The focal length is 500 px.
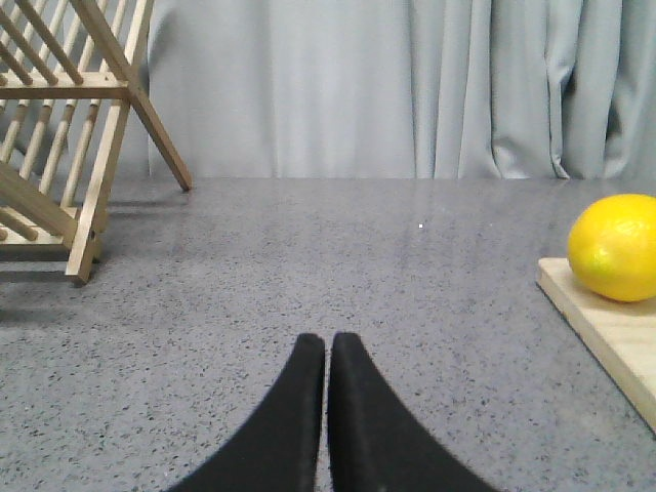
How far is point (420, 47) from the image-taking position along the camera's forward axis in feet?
2.159

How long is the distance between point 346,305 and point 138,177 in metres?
0.461

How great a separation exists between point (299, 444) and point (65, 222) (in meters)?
0.366

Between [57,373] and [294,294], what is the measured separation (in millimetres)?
158

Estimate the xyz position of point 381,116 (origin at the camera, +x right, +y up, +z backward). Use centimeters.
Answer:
(7.1, 14.6, -67.9)

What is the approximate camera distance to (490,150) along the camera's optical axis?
2.273 feet

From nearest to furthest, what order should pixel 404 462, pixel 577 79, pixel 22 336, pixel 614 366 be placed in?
pixel 404 462
pixel 614 366
pixel 22 336
pixel 577 79

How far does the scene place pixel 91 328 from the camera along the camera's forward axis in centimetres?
33.1

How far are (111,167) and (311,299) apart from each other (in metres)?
0.211

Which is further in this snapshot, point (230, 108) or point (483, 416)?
point (230, 108)

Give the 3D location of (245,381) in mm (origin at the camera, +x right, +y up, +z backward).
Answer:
(-46, -86, -278)

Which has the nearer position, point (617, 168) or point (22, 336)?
point (22, 336)

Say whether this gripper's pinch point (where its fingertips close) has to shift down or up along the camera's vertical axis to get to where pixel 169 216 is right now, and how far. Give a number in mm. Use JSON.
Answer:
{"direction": "up", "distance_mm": 42}

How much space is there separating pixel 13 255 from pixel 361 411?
1.522 feet

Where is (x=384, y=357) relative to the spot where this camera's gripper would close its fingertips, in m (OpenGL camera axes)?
(0.034, -0.045, -0.182)

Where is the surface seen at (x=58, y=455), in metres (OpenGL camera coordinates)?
(-0.121, -0.103, -0.229)

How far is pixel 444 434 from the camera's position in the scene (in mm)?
240

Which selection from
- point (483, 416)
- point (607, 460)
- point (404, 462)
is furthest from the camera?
point (483, 416)

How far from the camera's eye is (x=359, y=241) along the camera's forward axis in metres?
0.477

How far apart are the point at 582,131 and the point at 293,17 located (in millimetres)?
404

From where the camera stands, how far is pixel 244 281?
39.6 centimetres

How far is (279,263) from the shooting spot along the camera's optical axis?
0.427 m

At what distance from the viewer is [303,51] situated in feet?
2.171

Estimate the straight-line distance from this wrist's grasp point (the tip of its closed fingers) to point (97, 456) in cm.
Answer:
16.7

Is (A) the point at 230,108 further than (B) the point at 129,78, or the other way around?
(A) the point at 230,108

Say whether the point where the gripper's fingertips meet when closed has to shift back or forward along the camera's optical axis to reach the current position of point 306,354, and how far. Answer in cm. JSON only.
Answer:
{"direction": "back", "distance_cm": 1.7}

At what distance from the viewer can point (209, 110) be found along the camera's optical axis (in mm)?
678
